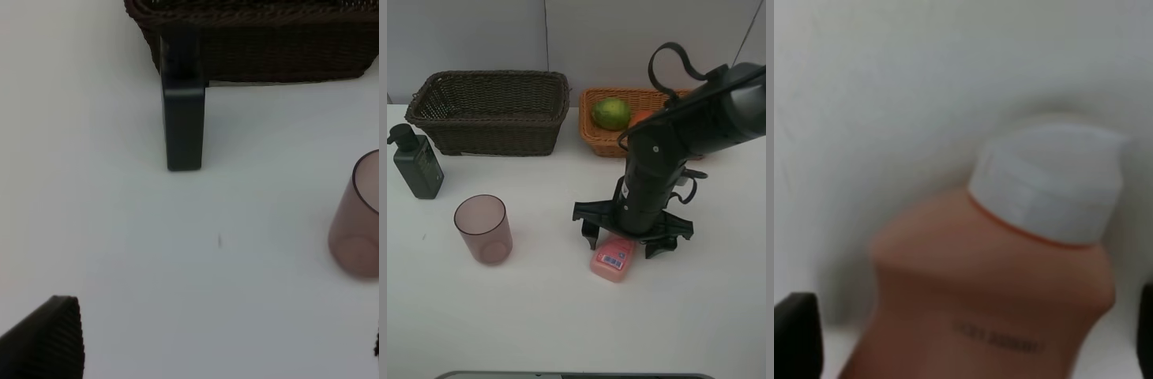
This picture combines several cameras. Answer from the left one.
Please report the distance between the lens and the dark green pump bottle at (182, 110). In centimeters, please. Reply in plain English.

The distance between the lens and the dark green pump bottle at (182, 110) is 34.4 cm.

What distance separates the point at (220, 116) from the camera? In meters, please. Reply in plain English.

The estimated depth of the point at (220, 116) from the camera is 0.463 m.

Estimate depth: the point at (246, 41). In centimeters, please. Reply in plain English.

The camera sees the point at (246, 41) at a depth of 42.0 cm.

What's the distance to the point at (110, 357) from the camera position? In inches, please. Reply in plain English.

Relative to the camera, the point at (110, 357) sits at a depth of 12.4 in.

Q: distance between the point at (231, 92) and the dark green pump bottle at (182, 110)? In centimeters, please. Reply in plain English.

The distance of the point at (231, 92) from the dark green pump bottle at (182, 110) is about 16.2 cm.

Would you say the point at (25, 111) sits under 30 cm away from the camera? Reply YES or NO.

NO

